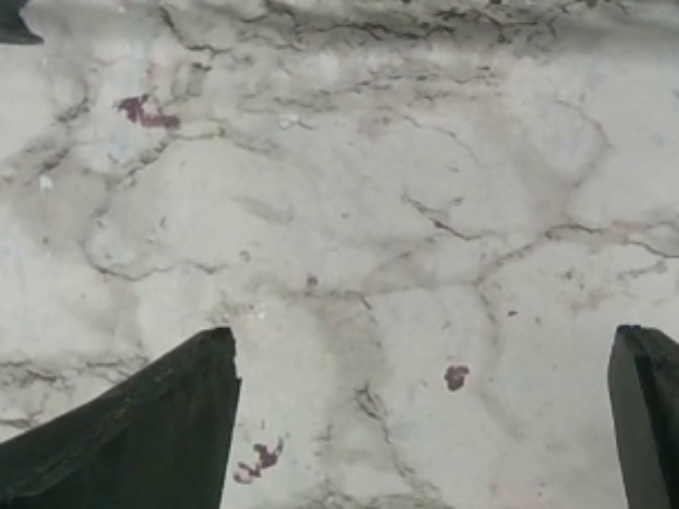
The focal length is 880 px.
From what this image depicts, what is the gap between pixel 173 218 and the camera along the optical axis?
33.2 cm

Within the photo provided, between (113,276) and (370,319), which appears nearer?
(370,319)

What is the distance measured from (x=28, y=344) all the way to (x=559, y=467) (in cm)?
20.9

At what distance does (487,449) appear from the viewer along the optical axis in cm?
30.3

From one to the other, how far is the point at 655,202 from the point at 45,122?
225mm

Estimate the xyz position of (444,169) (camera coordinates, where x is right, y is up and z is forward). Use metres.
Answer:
(0.036, 0.029, 0.295)

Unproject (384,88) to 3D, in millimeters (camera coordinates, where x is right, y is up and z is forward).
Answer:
(15, 56, 299)

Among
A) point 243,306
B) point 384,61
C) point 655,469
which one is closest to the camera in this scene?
point 655,469

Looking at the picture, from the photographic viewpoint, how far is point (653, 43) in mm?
267

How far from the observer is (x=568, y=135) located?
0.918 ft

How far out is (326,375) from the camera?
0.319 m

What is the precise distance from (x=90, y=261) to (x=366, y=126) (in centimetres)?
12.0

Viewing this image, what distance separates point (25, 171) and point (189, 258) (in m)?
0.074

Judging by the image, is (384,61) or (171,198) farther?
(171,198)

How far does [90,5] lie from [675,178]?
8.56 inches

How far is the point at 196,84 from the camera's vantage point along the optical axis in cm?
32.2

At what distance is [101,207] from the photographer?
13.45 inches

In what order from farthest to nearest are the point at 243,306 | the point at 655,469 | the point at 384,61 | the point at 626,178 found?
the point at 243,306
the point at 384,61
the point at 626,178
the point at 655,469

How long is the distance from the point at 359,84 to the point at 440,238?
6.0 cm

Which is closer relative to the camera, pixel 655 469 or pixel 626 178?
pixel 655 469

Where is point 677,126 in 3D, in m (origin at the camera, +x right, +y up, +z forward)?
(0.107, 0.041, 0.267)

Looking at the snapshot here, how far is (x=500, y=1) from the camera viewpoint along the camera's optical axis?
0.917ft

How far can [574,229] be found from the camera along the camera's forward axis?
0.283 m
